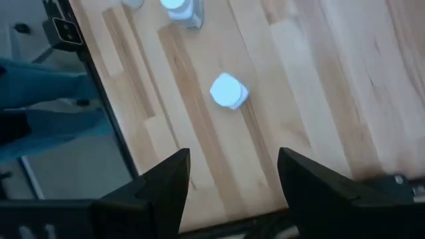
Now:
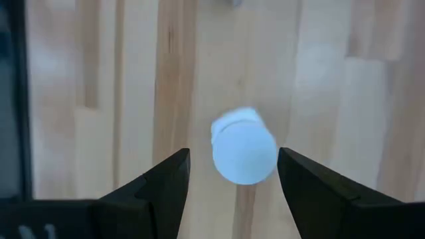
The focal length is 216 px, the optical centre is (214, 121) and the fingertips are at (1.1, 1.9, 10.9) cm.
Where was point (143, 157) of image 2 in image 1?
[187, 128]
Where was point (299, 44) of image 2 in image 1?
[241, 32]
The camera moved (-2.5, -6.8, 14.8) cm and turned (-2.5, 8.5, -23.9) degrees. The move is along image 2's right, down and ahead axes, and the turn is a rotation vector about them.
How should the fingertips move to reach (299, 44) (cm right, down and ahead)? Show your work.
In image 1: (241, 32)
Lens distortion: small
With the camera's turn undone = (241, 32) rotated by (2.5, -8.5, 23.9) degrees = (245, 35)
Parallax in x = 245 - 299 = -54 px
Pixels from centre = 245 - 214 = 31 px
Depth = (focal length * move right - pixels from centre * move ahead) / parallax = (216 * (-2.5) - 31 * 14.8) / (-54) = (-540 - 458.8) / (-54) = -998.8 / (-54) = 18.5 cm
Right of the camera = (x - centre x) * depth / focal length = (299 - 214) * 18.5 / 216 = 7.3 cm
Down from the camera = (y - centre y) * depth / focal length = (44 - 121) * 18.5 / 216 = -6.6 cm
From the fingertips = (right, down, depth) - fingertips = (7.3, -6.6, 18.5) - (1.1, 1.9, 10.9) = (6.2, -8.5, 7.6) cm
If I closed now, would that point be between the fingertips? no
